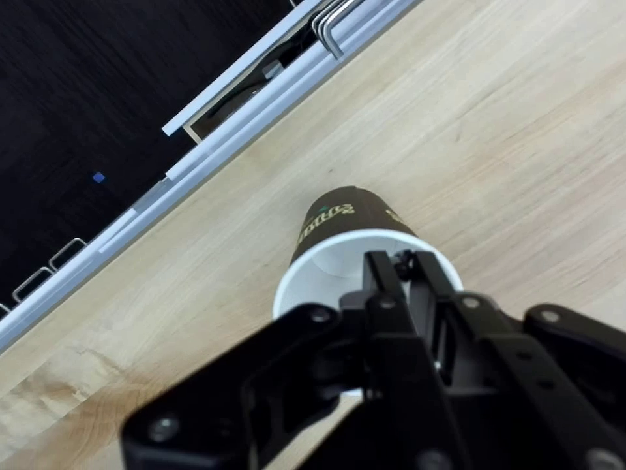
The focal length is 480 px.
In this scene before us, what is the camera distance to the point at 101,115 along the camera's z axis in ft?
3.826

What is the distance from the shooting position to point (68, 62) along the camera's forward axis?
1.118m

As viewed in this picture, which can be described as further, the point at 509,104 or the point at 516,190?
the point at 516,190

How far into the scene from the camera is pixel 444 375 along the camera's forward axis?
0.431 ft

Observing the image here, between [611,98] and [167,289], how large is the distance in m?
0.308

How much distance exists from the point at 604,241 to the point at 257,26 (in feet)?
3.176

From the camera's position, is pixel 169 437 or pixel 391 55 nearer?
pixel 169 437

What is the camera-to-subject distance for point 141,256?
0.322 metres

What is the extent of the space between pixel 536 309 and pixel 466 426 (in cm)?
5.1

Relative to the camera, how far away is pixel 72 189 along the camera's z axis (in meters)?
1.230

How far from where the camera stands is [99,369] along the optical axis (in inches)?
14.04

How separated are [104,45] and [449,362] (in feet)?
3.946

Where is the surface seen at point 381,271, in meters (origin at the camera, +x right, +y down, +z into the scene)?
(0.022, 0.012, 0.151)

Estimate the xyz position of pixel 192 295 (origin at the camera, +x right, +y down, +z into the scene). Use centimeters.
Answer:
(-8.4, 4.2, 33.3)

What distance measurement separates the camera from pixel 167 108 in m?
1.165

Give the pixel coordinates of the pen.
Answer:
(403, 266)

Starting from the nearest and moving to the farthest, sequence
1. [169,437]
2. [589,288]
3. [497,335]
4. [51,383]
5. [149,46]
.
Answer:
[169,437] < [497,335] < [589,288] < [51,383] < [149,46]

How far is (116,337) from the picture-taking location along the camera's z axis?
346mm
